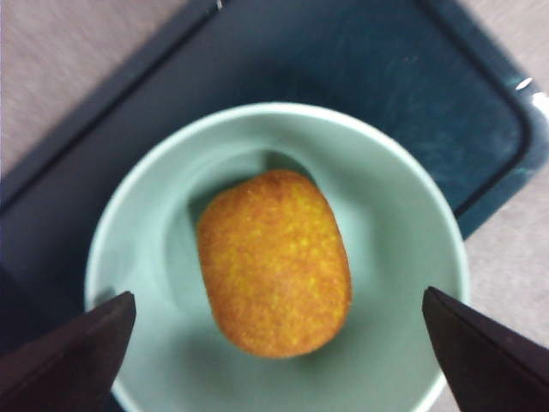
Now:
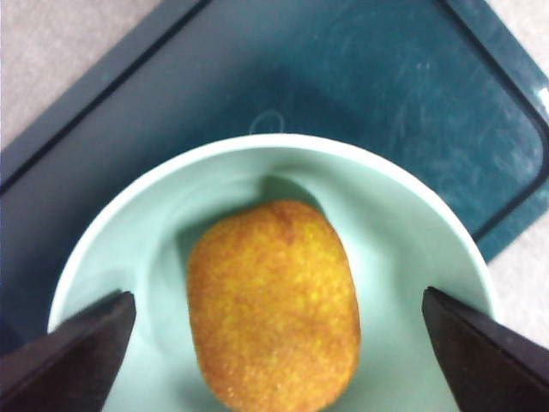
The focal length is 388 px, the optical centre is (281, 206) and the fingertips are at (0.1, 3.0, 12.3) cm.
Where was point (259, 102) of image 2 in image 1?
[266, 95]
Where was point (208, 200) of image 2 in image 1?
[214, 173]
